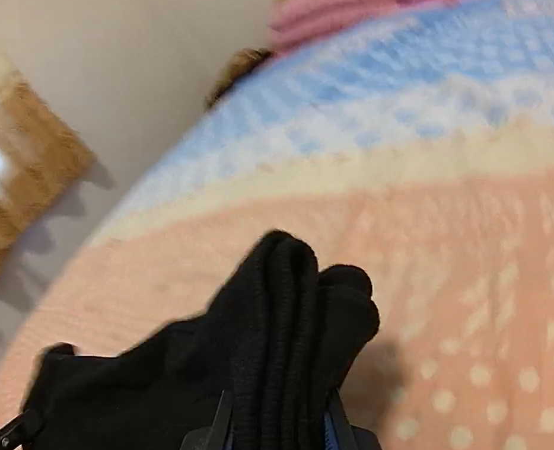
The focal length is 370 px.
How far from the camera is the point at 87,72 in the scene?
157.4cm

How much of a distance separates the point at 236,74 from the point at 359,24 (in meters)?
0.735

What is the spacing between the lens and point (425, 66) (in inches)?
19.13

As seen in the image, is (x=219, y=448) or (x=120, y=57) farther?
(x=120, y=57)

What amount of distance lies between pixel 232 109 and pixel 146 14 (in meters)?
1.503

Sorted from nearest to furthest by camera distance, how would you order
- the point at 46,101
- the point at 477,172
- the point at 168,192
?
the point at 477,172, the point at 168,192, the point at 46,101

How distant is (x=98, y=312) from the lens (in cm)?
41.9

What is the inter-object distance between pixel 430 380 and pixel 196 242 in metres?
0.309

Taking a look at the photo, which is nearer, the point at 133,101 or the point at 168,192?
the point at 168,192

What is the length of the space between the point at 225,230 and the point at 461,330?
0.273m

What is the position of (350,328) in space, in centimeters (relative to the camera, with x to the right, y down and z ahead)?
(2.5, 3.4, 11.6)

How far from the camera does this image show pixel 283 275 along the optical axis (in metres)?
0.119

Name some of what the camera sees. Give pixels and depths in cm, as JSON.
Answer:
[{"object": "pants", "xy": [290, 371], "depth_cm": 9.8}]

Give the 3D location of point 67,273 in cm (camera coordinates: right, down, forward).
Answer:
(-44.7, 8.2, 68.5)

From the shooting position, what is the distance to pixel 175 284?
0.356m

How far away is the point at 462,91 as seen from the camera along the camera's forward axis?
362 mm

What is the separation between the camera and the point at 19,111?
50.19 inches

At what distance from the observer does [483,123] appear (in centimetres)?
29.0
